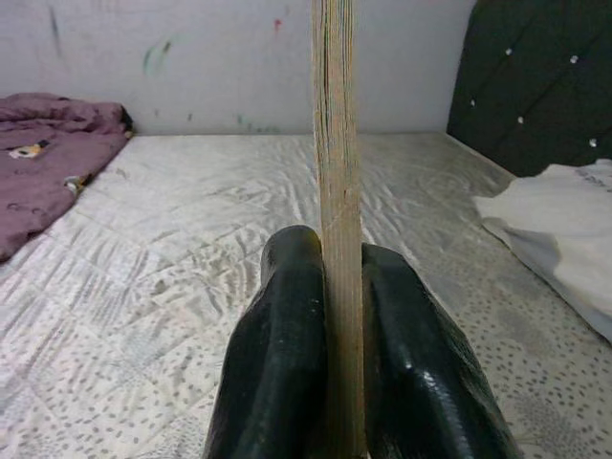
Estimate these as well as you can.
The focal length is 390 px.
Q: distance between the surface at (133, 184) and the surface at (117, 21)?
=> Roughly 62.7 cm in a straight line.
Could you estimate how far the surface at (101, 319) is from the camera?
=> The depth is 61.0 cm.
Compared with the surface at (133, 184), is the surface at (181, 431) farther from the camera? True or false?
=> False.
